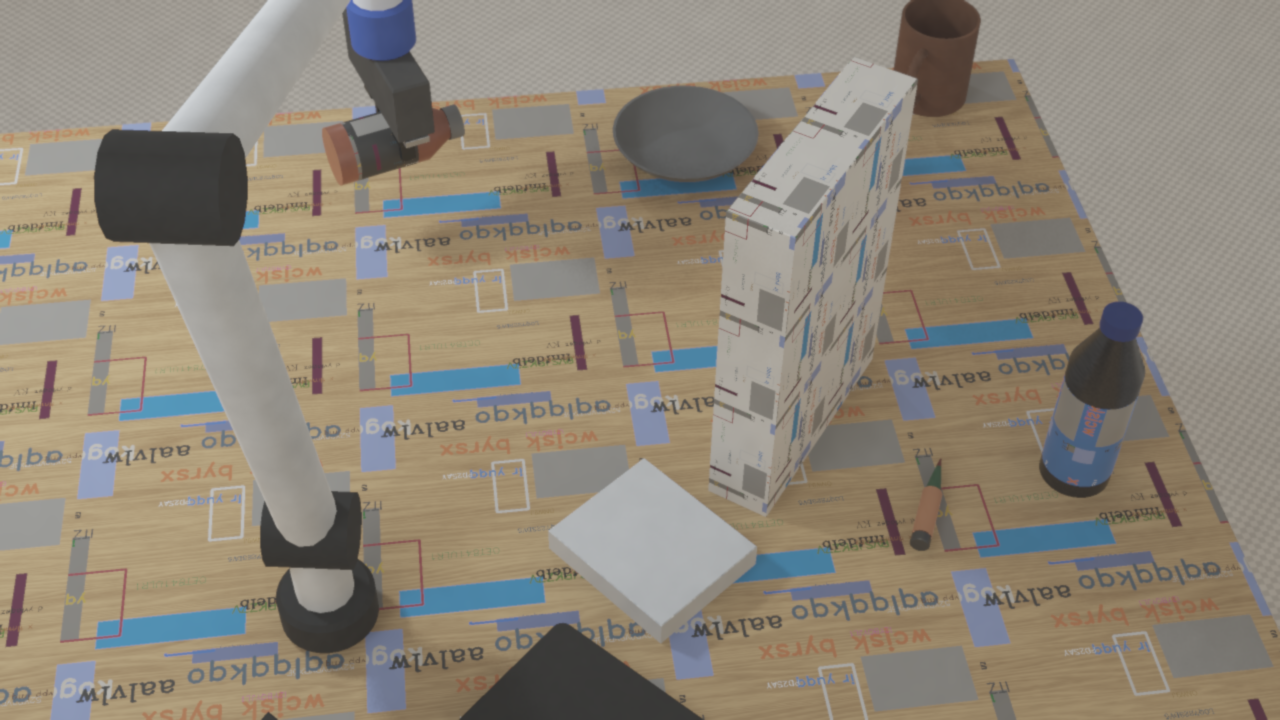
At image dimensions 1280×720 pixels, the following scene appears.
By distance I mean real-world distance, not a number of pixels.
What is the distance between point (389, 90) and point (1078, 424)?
0.619 m

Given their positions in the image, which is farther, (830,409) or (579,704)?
(830,409)

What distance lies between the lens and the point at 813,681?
1254 millimetres

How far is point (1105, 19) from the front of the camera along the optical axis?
9.900 feet

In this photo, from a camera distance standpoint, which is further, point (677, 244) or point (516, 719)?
point (677, 244)

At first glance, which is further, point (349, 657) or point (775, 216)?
point (349, 657)

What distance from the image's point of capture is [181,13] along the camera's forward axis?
3.002m

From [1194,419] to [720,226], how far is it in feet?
3.509

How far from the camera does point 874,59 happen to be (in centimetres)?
293.0

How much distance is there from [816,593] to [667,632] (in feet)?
0.408

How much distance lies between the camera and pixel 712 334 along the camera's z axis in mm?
1497

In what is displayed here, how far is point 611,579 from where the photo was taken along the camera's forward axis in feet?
4.218

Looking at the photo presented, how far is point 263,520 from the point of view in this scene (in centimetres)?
118.4

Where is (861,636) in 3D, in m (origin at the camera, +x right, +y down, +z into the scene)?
(0.169, 0.211, 1.281)

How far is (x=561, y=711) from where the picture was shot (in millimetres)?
1220

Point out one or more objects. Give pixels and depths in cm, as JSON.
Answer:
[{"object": "mug", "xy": [938, 56], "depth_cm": 165.4}, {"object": "bowl", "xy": [685, 133], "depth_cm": 168.1}]

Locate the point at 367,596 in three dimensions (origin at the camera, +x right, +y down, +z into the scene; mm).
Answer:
(-204, 177, 1260)

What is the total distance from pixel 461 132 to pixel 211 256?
0.659 meters
